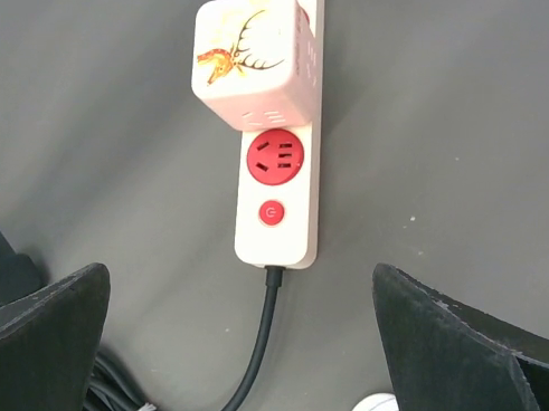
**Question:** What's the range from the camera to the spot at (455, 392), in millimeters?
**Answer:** The camera is 92mm from the spot at (455, 392).

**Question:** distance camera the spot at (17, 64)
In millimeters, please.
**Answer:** It's about 390mm away.

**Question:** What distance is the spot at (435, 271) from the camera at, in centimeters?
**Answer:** About 26.2cm.

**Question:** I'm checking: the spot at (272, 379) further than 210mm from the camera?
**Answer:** Yes.

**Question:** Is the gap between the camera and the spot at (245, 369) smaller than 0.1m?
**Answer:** No.

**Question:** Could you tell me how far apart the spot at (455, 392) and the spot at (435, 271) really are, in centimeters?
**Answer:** I'd say 17.9cm.

